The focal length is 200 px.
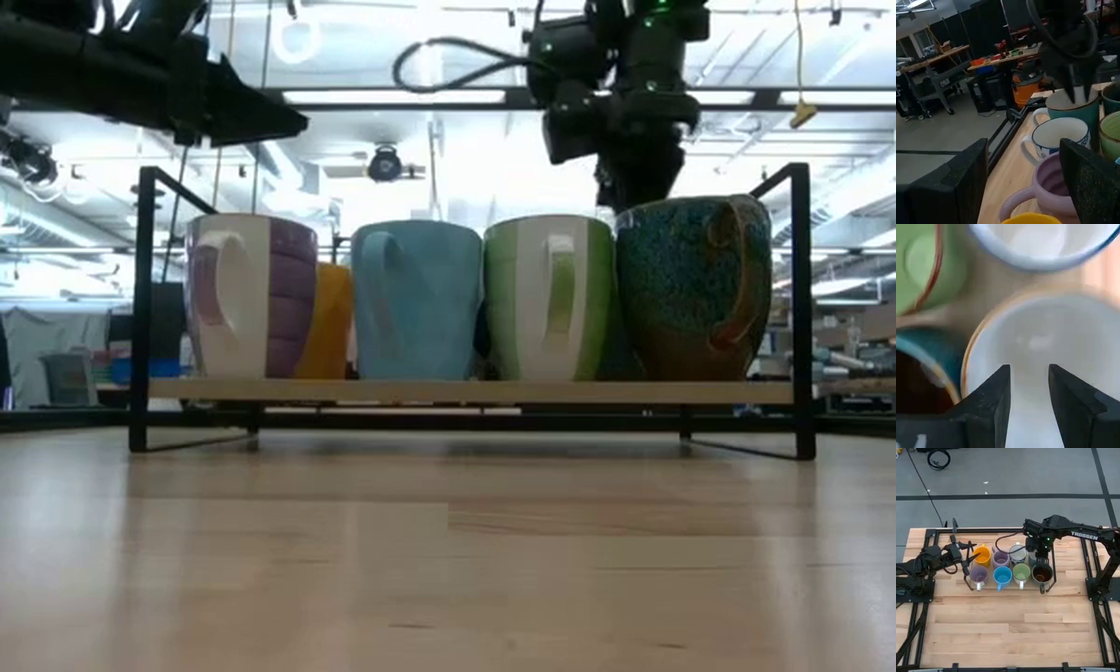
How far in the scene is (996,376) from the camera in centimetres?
9.0

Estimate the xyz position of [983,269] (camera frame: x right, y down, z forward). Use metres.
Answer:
(-0.026, -0.071, 0.216)

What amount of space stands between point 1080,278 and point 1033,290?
65 mm

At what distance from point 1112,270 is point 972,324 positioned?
179 mm

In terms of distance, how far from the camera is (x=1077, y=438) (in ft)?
0.226

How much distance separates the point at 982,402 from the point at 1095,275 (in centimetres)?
22.9

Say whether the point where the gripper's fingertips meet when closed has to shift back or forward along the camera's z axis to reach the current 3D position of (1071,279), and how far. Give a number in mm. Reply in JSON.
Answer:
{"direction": "forward", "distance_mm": 113}

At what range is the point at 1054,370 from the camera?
96 millimetres

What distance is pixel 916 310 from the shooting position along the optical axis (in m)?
0.124

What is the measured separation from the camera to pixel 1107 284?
0.243 metres

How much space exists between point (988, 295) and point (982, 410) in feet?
0.572

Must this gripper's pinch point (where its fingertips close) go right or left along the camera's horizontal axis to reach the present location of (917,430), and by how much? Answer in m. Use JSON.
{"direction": "left", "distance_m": 0.029}

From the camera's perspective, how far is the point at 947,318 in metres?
0.230

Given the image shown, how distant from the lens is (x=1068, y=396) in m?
0.074

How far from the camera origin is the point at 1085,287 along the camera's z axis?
0.798 feet

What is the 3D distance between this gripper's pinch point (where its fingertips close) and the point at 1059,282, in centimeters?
14.1

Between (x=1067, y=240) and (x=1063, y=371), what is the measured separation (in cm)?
16.3

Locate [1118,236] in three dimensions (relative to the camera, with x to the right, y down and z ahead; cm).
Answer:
(12.9, -11.6, 23.0)

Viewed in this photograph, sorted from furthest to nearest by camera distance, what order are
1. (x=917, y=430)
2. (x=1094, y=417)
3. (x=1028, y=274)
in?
1. (x=1028, y=274)
2. (x=1094, y=417)
3. (x=917, y=430)

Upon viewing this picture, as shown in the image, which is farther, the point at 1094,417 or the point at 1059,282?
the point at 1059,282

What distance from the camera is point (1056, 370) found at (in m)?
0.096

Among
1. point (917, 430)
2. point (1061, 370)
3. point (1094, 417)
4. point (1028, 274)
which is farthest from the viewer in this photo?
point (1028, 274)

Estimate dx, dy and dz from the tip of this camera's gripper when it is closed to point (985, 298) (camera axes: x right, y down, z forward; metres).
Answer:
(-0.037, -0.060, 0.114)

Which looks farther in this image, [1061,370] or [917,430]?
[1061,370]

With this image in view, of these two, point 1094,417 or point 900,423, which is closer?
point 900,423

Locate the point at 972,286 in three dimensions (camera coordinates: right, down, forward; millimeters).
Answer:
(-38, -55, 221)
